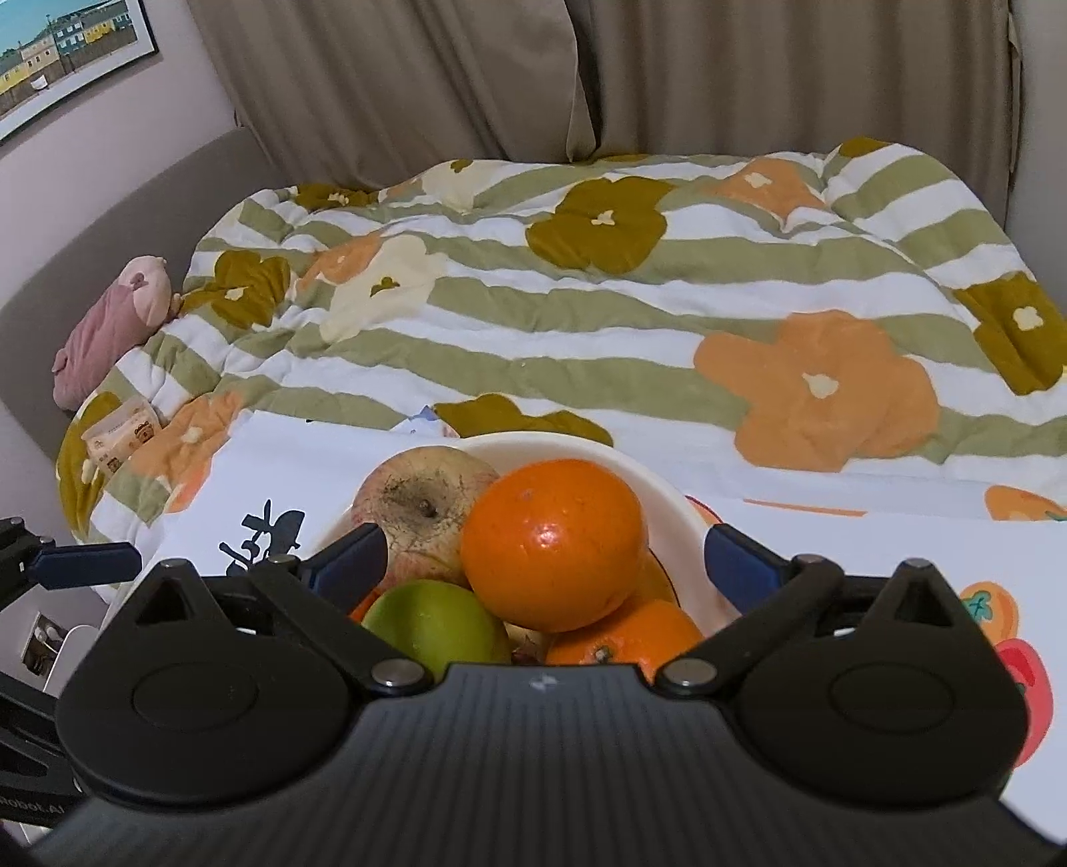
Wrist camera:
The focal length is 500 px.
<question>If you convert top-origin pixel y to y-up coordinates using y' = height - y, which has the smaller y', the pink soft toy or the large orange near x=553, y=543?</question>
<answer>the large orange</answer>
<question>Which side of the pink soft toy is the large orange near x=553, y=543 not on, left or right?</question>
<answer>left</answer>
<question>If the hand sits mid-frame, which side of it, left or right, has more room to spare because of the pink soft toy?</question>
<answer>right</answer>
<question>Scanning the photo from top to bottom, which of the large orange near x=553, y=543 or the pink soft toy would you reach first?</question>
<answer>the pink soft toy</answer>
